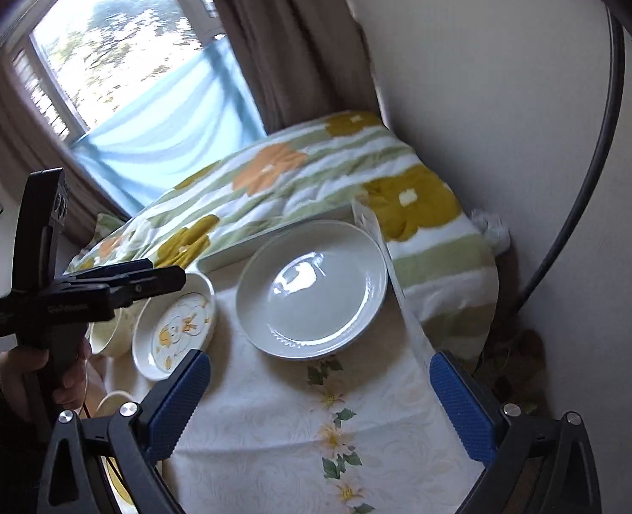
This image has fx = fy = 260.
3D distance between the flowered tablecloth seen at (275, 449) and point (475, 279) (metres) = 0.426
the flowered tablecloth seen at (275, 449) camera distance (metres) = 0.204
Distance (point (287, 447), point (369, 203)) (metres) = 0.554
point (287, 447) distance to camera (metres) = 0.202
